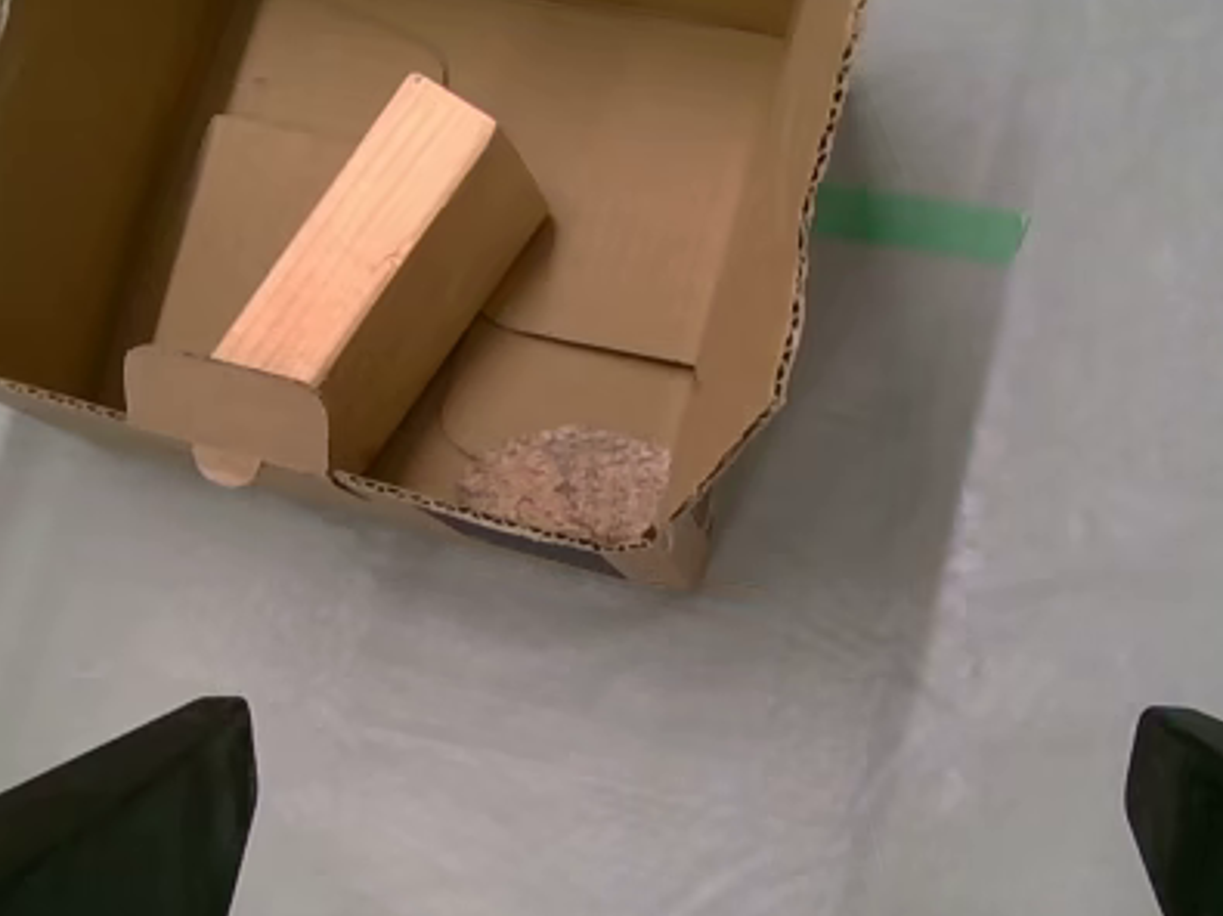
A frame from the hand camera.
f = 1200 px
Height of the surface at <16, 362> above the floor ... 49 mm
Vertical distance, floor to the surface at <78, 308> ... 27 mm
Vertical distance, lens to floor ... 391 mm
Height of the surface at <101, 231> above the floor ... 28 mm
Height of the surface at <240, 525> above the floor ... 0 mm
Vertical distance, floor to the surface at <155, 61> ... 30 mm
